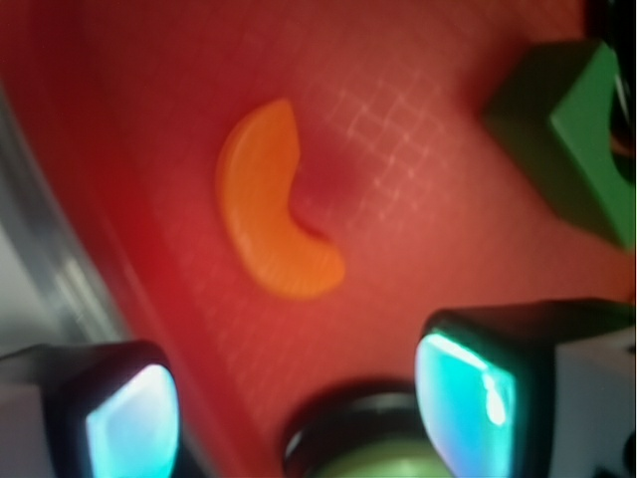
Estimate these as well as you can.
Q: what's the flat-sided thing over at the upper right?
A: a green block
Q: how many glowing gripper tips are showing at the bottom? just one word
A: two
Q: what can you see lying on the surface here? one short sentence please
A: an orange crescent-shaped piece, a green block and a round dark-rimmed thing with pale green inside are on a red surface.
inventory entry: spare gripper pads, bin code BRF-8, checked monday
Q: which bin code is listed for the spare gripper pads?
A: BRF-8
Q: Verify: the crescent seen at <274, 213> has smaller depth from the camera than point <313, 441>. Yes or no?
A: Yes
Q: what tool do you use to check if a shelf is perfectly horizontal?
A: a spirit level
